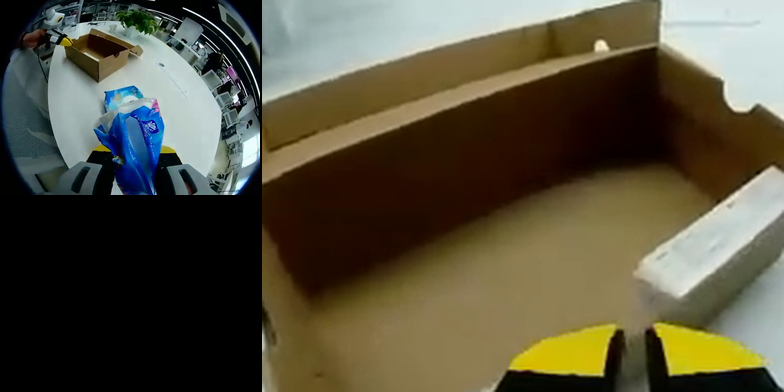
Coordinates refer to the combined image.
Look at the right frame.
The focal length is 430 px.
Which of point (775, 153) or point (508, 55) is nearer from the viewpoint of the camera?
point (775, 153)

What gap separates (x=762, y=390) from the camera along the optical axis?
7.0 cm

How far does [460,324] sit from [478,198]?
0.283 ft

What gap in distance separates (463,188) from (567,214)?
72mm

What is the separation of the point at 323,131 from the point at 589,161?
227 millimetres

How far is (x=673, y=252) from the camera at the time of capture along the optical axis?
191mm

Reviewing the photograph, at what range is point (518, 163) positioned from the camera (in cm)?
28.5

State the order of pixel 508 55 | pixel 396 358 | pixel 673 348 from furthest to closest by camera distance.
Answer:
pixel 508 55, pixel 396 358, pixel 673 348

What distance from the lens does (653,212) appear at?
286 millimetres

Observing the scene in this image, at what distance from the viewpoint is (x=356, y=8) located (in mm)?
566

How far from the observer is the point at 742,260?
199 mm

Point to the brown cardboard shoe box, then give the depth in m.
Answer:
(482,203), 0.290 m

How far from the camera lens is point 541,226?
0.284 m

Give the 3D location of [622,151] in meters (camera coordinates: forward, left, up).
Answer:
(0.329, -0.078, 0.035)

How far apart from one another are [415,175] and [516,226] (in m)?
0.077

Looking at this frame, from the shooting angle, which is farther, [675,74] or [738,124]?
[675,74]

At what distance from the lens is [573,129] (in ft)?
0.957

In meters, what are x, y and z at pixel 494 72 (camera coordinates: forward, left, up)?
(0.396, 0.030, 0.115)
